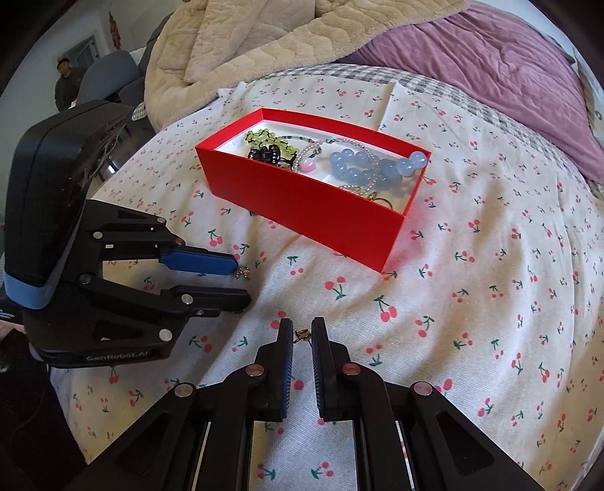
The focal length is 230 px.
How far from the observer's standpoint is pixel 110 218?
117 millimetres

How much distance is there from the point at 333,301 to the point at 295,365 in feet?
0.153

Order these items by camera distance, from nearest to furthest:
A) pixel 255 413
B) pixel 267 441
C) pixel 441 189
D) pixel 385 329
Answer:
1. pixel 255 413
2. pixel 267 441
3. pixel 385 329
4. pixel 441 189

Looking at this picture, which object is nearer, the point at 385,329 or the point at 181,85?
the point at 385,329

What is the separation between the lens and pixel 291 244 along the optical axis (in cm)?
17.4

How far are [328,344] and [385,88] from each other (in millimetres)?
366

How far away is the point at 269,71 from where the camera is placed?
38.5cm

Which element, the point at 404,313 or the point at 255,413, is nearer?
the point at 255,413

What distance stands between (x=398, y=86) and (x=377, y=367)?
36.8cm

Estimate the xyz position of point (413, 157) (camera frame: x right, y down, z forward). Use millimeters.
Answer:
(72, -70, 127)

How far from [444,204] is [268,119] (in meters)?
0.199

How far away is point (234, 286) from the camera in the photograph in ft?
0.537

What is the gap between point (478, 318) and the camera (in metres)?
0.123

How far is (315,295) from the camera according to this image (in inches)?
5.93

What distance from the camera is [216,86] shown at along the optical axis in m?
0.401

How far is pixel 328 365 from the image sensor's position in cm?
8.3

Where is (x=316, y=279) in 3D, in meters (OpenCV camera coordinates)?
(0.009, 0.009, 0.156)
